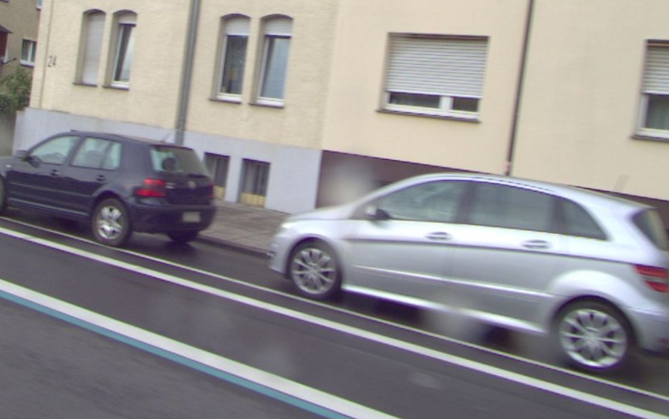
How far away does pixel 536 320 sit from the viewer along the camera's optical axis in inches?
280

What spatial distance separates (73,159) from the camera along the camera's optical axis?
377 inches

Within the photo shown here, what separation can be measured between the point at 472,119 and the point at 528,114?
1145 millimetres

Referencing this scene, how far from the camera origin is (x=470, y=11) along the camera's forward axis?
516 inches

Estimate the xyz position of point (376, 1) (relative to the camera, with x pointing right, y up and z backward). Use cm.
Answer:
(79, 387, -1393)

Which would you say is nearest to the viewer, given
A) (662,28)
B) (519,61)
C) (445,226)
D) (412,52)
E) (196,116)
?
(445,226)

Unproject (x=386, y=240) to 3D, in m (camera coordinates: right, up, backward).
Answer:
(0.50, -0.29, -7.70)

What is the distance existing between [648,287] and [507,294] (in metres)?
1.15

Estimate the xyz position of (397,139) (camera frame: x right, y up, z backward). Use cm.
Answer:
(113, 129, -1382)

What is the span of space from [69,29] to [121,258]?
11.3m

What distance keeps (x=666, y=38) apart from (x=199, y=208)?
7.51 metres

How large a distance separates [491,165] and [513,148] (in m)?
0.50

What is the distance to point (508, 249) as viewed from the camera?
7.23 m

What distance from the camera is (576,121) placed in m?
12.2

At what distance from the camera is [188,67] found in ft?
52.7

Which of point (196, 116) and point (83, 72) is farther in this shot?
point (83, 72)

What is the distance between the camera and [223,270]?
893 centimetres

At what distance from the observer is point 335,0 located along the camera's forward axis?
14.4 metres

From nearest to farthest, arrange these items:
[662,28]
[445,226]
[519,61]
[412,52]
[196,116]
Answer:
[445,226] < [662,28] < [519,61] < [412,52] < [196,116]

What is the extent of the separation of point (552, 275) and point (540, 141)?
5.83 m

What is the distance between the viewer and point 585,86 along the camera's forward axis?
12165 mm

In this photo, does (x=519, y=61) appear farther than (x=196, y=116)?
No

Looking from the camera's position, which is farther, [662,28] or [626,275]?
[662,28]
